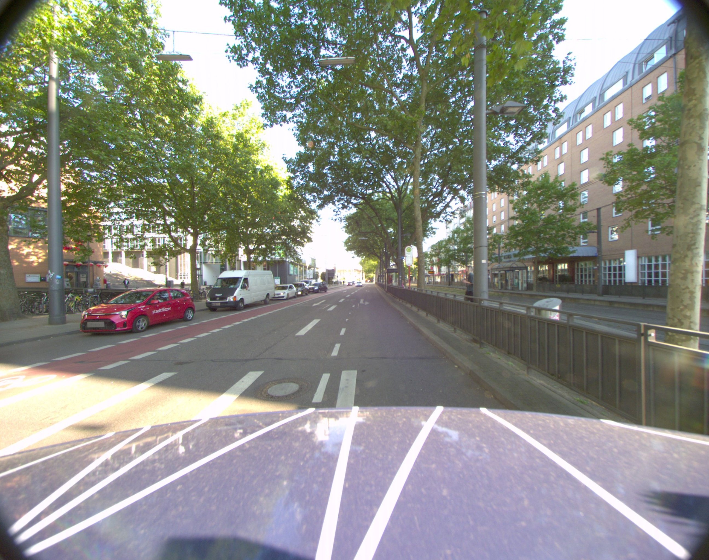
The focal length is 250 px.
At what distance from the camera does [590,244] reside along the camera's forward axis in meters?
32.4

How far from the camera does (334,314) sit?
12.6m

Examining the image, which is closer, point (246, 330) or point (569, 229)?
point (246, 330)

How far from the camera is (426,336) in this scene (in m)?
6.65

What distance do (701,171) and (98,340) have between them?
1284cm

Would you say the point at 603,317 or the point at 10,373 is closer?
the point at 10,373

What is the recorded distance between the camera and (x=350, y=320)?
10.4 meters

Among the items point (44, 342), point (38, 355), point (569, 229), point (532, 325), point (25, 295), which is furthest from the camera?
point (569, 229)

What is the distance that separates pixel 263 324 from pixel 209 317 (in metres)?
4.52

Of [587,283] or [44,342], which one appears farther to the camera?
[587,283]

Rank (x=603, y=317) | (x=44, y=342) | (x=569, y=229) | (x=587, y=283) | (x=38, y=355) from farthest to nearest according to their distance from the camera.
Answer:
1. (x=587, y=283)
2. (x=569, y=229)
3. (x=603, y=317)
4. (x=44, y=342)
5. (x=38, y=355)

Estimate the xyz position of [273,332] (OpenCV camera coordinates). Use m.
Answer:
(-2.79, 1.69, 8.42)

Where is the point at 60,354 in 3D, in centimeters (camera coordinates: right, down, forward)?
(-765, 185, 645)

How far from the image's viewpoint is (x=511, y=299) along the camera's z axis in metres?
19.8

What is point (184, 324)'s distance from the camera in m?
10.7

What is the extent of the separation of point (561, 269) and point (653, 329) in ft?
119

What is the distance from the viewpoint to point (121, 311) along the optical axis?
26.5 feet

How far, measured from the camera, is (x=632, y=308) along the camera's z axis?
12502 mm

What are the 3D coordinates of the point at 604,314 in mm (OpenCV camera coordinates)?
(11545, 1476, 11581)

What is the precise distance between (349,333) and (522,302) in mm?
15851

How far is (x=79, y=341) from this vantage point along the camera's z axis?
7.85 meters

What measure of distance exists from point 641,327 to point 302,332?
11563 millimetres

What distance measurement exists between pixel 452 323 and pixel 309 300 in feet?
56.2
